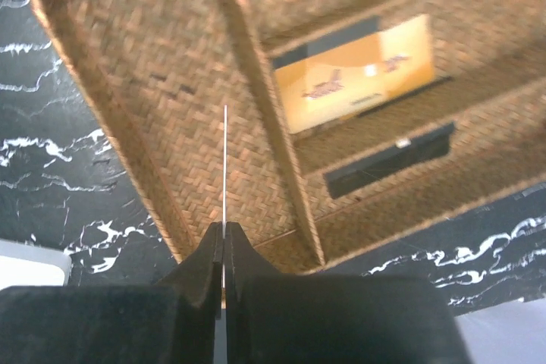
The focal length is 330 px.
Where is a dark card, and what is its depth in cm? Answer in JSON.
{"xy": [388, 159], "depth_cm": 29.1}
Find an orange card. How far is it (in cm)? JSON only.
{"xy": [355, 72], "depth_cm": 25.9}
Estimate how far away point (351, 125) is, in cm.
26.8
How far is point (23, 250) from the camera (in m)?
0.281
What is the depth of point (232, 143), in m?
0.272
